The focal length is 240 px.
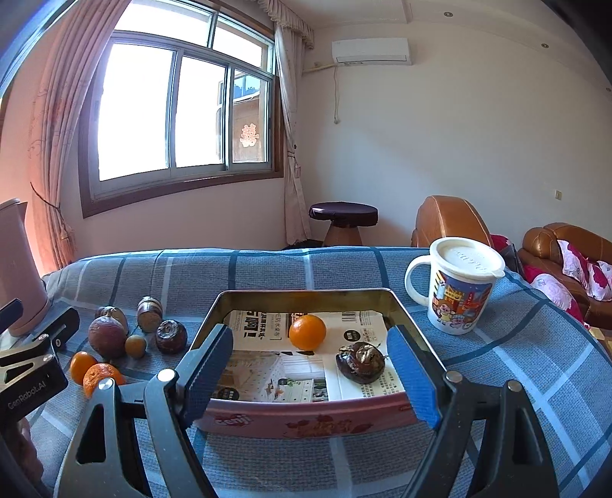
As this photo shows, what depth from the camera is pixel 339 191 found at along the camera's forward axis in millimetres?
2376

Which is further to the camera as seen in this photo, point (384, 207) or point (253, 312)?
point (384, 207)

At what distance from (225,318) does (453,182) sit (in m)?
2.352

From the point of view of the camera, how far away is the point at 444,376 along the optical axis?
0.070 metres

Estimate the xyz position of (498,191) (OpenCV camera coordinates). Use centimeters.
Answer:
(187.2, -71.0, 167.1)

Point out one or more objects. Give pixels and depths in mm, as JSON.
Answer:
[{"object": "pink tin box", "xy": [306, 420], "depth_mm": 130}, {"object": "stool", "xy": [343, 220], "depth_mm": 1939}, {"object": "lidded cartoon mug", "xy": [459, 287], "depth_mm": 214}, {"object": "dark wrinkled fruit", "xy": [360, 362], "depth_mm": 186}]

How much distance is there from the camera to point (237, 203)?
174.4 centimetres

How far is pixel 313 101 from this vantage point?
2096 millimetres

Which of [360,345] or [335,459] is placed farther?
[360,345]

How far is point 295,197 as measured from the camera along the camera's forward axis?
7.474ft

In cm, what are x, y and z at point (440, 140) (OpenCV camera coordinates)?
(126.4, -117.9, 176.1)

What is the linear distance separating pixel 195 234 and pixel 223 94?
112.9 cm

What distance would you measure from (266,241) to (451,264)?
2032 millimetres

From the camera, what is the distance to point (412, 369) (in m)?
0.084

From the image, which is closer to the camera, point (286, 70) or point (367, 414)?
point (367, 414)

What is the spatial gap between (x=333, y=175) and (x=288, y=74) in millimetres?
1171

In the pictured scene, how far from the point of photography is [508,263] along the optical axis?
1.017m

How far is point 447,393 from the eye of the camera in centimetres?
6.3
